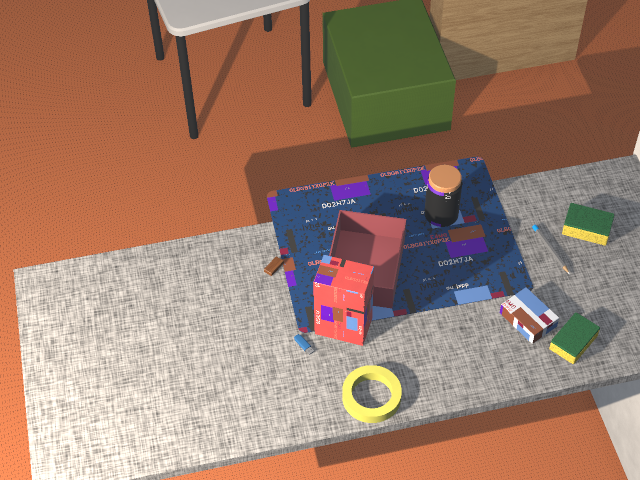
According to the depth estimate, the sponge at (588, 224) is 2.5 meters from the camera.
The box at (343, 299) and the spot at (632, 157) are 0.8 meters apart.
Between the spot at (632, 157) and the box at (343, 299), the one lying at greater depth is the spot at (632, 157).
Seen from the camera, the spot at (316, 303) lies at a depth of 2.3 meters.
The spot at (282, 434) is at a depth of 2.2 meters.
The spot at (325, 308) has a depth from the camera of 2.3 meters.
